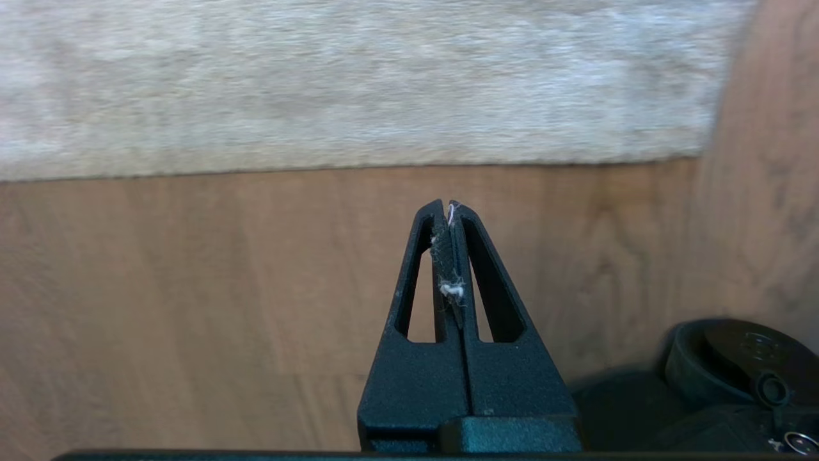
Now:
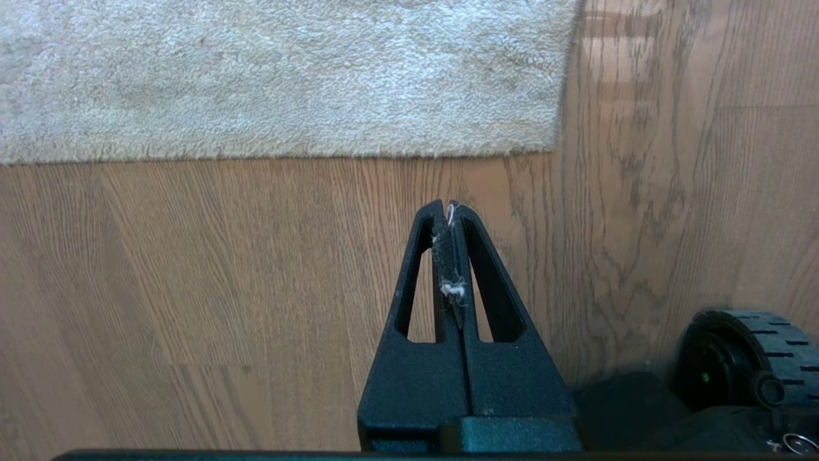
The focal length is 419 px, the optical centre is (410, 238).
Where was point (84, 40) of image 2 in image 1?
[240, 51]
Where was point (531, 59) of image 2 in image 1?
[702, 64]
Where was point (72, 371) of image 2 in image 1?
[182, 381]
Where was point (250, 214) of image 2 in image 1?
[386, 222]
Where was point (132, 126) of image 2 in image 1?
[278, 136]
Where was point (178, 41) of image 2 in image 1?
[337, 50]
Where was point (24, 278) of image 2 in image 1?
[146, 289]
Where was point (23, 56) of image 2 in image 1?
[178, 69]
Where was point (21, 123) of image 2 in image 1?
[166, 135]
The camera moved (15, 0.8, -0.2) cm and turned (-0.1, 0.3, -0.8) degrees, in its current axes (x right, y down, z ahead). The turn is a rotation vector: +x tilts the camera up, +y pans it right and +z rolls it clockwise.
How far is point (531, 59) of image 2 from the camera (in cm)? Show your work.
In image 1: (702, 64)
Lens distortion: small
Corrected for the turn = (702, 64) rotated by (0.1, -0.3, 0.8) degrees = (701, 68)
Parallax in x = 701 - 531 = 170 px
Pixels from centre = 701 - 410 = 291 px
Depth = (focal length · move right - pixels from centre · move ahead) / parallax = (419 · 15 - 291 · (-0.2)) / 170 = (6285 - (-58.2)) / 170 = 6343.2 / 170 = 37.3 cm
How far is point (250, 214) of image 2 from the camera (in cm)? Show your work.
In image 1: (386, 222)
Lens distortion: small
Corrected for the turn = (386, 222) rotated by (0.1, -0.3, 0.8) degrees = (384, 221)
Parallax in x = 384 - 250 = 134 px
Pixels from centre = 384 - 410 = -26 px
Depth = (focal length · move right - pixels from centre · move ahead) / parallax = (419 · 15 - (-26) · (-0.2)) / 134 = (6285 - 5.2) / 134 = 6279.8 / 134 = 46.9 cm
